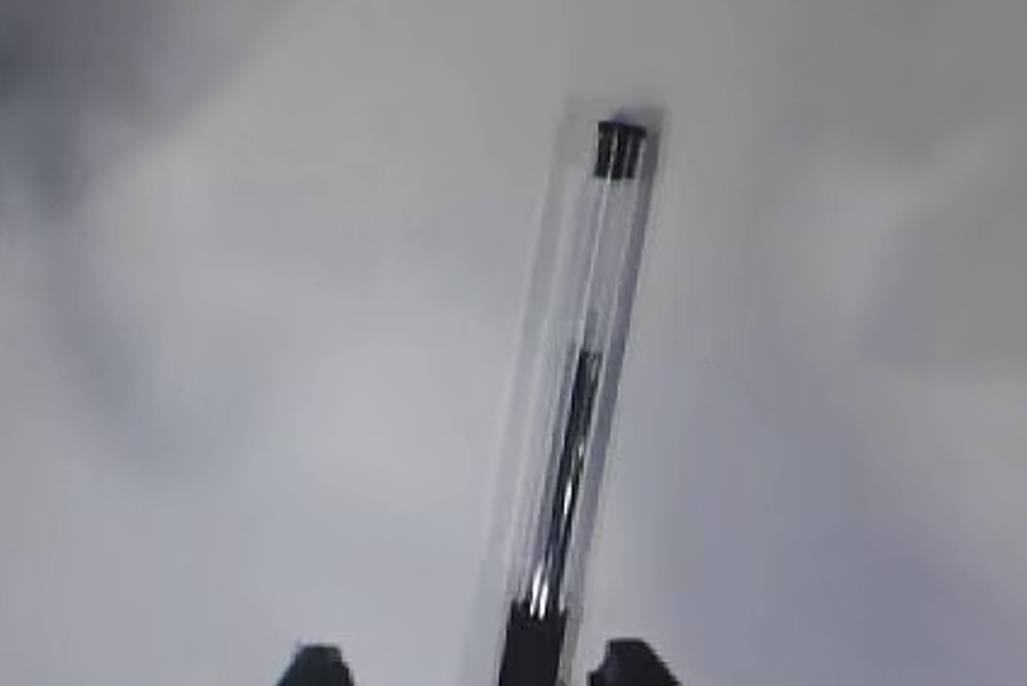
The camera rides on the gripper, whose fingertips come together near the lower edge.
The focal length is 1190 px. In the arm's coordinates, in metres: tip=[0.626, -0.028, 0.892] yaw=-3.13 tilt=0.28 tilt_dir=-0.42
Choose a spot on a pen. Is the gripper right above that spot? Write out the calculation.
Pen: pixel (555, 551)
Where the gripper would land: (582, 420)
Gap right in the picture ≈ -0.004 m
Gap up in the picture ≈ -0.024 m
Picture right, in the arm's axes = (cos(yaw), sin(yaw)) = (cos(-3.13), sin(-3.13)) = (-1.000, -0.012)
Picture up, in the arm's axes = (-sin(yaw), cos(yaw)) = (0.012, -1.000)
Move = gap right · picture right + gap up · picture up = -0.004 · (-1.000, -0.012) + (-0.024) · (0.012, -1.000) = (0.004, 0.024) m
Target = tip + move = (0.626, -0.028) + (0.004, 0.024) = (0.630, -0.004) m
Distance to move = √(0.004² + 0.024²) = 0.024 m
Lined up (within 0.02 m)? 0.024 ≥ 0.02, so no
